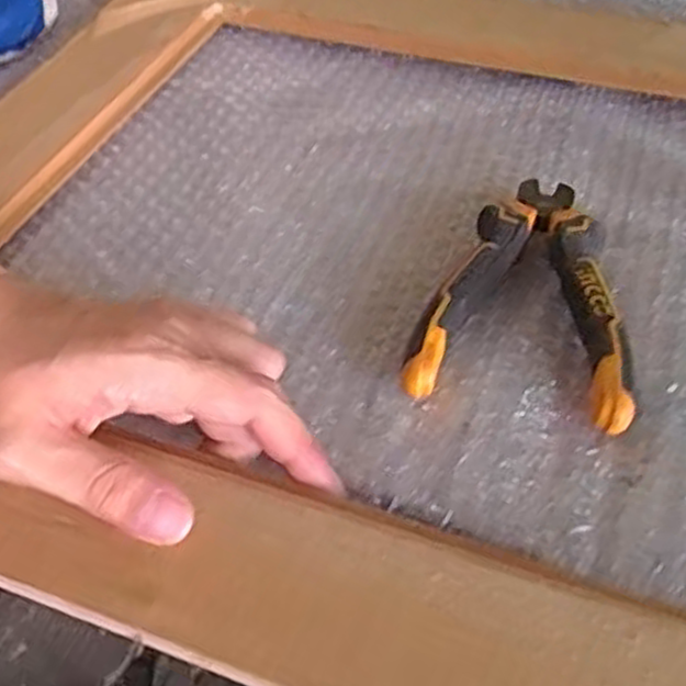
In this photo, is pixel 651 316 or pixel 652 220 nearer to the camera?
pixel 651 316

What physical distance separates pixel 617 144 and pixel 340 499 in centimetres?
26.4

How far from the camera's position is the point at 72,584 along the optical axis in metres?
0.265

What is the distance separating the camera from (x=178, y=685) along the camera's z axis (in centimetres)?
100.4

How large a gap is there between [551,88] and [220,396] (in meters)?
0.300

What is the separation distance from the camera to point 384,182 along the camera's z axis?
0.428m

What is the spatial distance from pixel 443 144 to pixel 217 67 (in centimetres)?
14.8

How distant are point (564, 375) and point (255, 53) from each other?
0.962 ft

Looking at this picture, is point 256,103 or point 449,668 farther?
point 256,103

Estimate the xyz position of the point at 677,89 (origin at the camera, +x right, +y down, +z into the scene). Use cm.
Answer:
(18.6, -14.1, 46.1)

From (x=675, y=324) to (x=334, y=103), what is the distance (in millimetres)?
228

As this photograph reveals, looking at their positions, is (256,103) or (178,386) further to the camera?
(256,103)

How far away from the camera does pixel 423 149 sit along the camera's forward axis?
0.446 meters

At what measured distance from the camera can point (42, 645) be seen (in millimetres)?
1040

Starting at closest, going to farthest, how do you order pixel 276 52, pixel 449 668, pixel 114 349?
pixel 449 668
pixel 114 349
pixel 276 52

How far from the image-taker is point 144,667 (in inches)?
40.28

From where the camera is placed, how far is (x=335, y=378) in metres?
0.337

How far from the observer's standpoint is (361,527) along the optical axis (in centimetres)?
27.6

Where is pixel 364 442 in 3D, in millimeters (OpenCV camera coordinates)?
(8, 38, 314)

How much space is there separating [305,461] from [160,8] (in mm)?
354

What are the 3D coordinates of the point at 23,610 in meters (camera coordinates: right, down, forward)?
(-0.402, 0.338, 1.050)

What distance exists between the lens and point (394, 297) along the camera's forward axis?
1.205ft

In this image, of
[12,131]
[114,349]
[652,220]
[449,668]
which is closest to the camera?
[449,668]
